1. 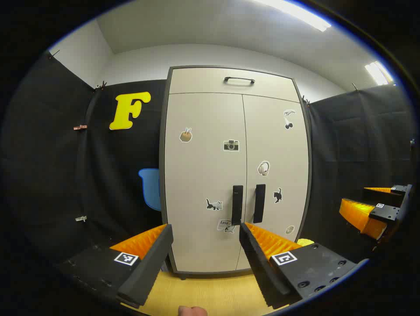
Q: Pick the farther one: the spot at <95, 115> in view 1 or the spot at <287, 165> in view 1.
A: Comparing the spot at <287, 165> in view 1 and the spot at <95, 115> in view 1, the more distant object is the spot at <95, 115> in view 1.
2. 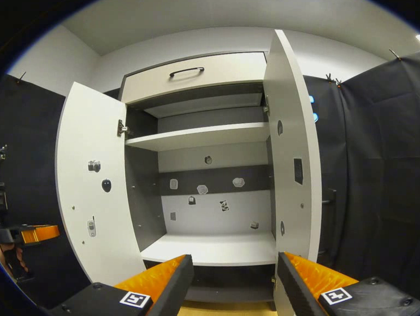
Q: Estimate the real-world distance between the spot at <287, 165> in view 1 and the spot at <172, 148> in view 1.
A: The vector from the spot at <287, 165> in view 1 to the spot at <172, 148> in view 1 has a length of 15.1 inches.
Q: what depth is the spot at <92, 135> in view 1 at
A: The spot at <92, 135> in view 1 is at a depth of 26.3 inches.
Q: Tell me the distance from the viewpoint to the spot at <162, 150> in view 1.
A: The spot at <162, 150> in view 1 lies at roughly 16.0 inches from the camera.
